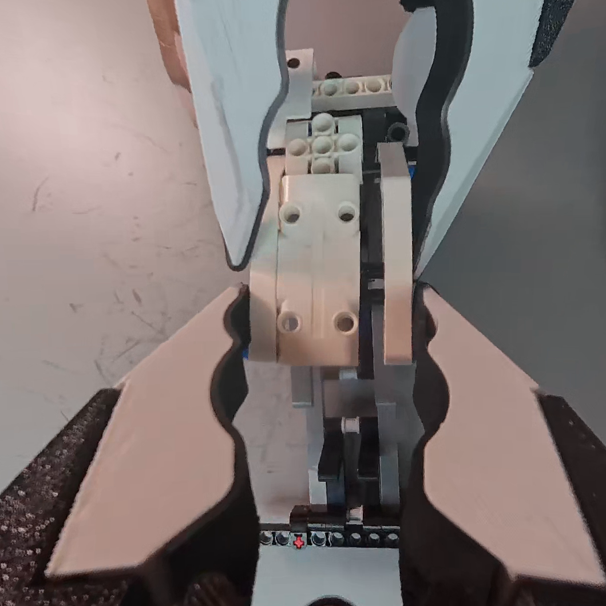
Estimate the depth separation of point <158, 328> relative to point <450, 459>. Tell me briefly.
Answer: Point <158, 328> is more remote from the camera than point <450, 459> by 6.7 inches.
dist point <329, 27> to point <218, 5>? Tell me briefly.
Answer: In the real scene, point <329, 27> and point <218, 5> are separated by 6.4 inches, point to point.
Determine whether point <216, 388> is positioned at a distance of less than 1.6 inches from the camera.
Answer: no
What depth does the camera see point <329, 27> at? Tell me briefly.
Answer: From the viewpoint of this photo, point <329, 27> is 9.5 inches away.
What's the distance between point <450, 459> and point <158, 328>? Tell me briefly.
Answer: Point <450, 459> and point <158, 328> are 7.8 inches apart.
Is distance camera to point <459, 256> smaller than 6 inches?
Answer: no
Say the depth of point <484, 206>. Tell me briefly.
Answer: Relative to the camera, point <484, 206> sits at a depth of 8.4 inches.
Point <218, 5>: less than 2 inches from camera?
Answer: no
